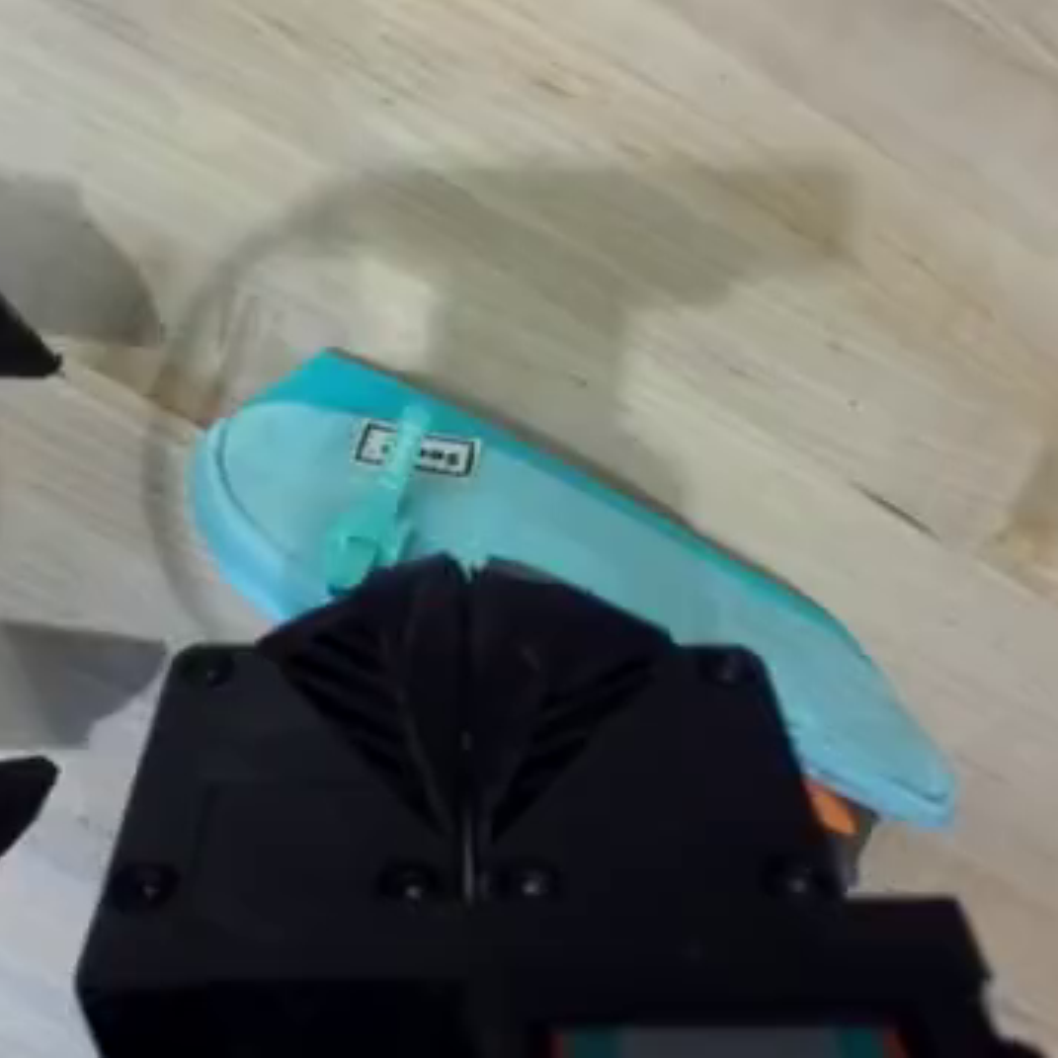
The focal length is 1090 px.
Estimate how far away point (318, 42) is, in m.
0.324
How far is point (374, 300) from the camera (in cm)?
33.8
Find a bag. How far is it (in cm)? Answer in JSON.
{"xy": [312, 478], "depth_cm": 28.5}
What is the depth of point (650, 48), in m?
0.327
